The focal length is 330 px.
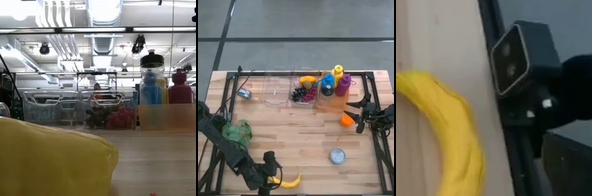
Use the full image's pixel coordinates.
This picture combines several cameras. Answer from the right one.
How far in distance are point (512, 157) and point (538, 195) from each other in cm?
3.1

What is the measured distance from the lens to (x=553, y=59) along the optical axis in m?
0.237

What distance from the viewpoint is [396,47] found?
256mm

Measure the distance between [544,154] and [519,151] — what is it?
0.468 ft

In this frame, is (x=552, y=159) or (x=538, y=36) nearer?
(x=552, y=159)

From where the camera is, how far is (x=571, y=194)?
0.101 m

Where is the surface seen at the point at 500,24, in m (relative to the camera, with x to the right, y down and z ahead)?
(0.005, -0.066, 0.304)

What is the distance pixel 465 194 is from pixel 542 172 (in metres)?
0.080

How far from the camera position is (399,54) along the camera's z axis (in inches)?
10.01

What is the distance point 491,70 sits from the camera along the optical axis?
0.280 metres

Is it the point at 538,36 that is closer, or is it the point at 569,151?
the point at 569,151

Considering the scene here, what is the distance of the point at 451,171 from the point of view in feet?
0.641

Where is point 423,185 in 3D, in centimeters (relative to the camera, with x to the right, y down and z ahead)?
(-4.7, 5.8, 21.6)

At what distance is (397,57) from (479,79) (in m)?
0.069

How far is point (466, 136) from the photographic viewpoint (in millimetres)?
207

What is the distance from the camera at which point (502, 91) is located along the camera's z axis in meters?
0.256
